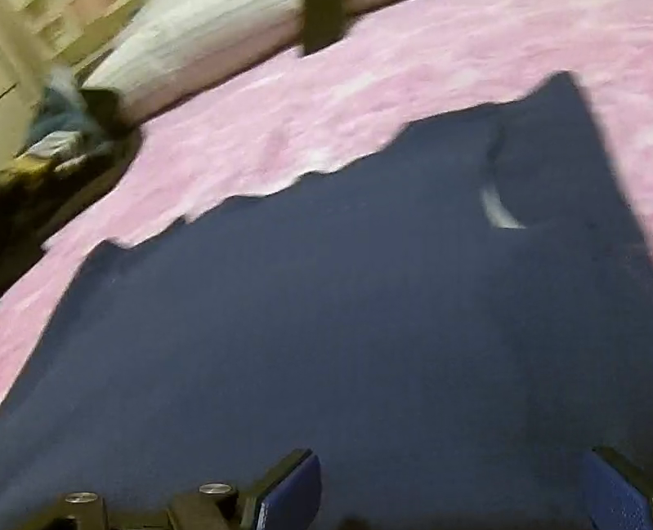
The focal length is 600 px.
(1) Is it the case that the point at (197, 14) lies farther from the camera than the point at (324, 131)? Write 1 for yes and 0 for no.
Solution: 1
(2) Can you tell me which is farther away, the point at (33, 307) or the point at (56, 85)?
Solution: the point at (56, 85)
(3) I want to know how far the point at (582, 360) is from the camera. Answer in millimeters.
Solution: 157 millimeters
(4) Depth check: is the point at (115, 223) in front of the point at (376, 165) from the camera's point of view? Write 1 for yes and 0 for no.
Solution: 0
